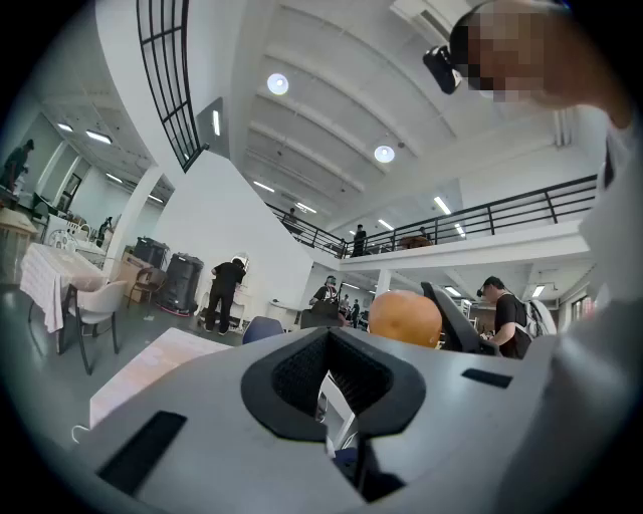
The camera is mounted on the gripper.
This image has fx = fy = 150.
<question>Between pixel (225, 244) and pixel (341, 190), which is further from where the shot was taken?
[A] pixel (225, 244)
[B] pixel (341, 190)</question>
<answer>B</answer>
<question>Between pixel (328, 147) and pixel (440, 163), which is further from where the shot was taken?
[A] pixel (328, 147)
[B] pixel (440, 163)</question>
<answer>A</answer>
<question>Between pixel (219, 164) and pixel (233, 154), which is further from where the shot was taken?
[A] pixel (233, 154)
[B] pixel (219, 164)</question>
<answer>A</answer>
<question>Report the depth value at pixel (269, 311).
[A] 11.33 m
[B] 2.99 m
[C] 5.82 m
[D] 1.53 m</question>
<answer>B</answer>
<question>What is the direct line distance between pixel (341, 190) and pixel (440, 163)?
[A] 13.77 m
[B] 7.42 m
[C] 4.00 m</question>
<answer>C</answer>
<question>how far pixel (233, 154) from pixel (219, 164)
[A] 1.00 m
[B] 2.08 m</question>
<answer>B</answer>
